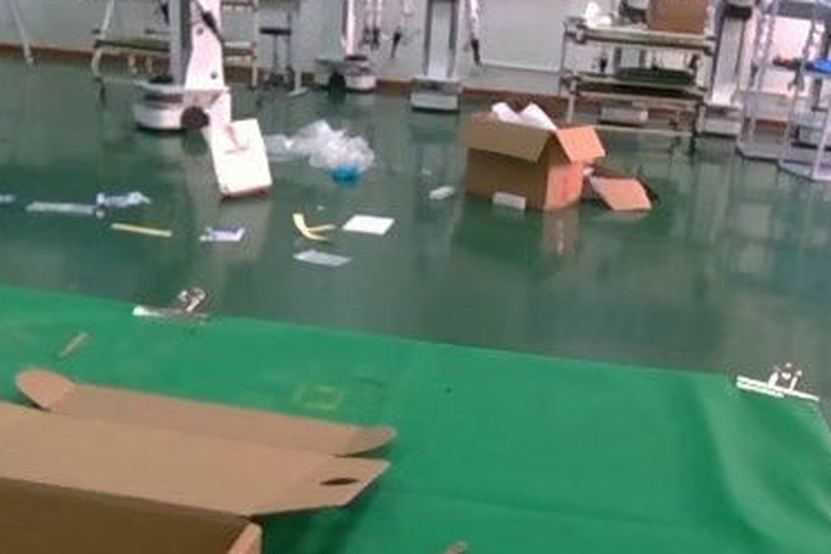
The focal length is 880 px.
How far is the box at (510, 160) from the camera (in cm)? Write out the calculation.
True size: about 60.1 cm
Endpoints: (467, 156), (583, 169)
Size in the image = sqrt((583 - 467)^2 + (169 - 156)^2) = 117 px
Depth = focal length * true size / size in the image = 880 * 60.1 / 117 = 452.0 cm
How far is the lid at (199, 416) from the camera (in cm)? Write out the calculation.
True size: about 29.6 cm
Endpoints: (18, 386), (381, 447)
Size in the image = sqrt((381 - 18)^2 + (447 - 386)^2) = 368 px
Depth = focal length * true size / size in the image = 880 * 29.6 / 368 = 70.8 cm
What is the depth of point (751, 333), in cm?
323.8
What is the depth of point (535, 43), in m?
6.764
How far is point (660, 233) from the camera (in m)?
4.384
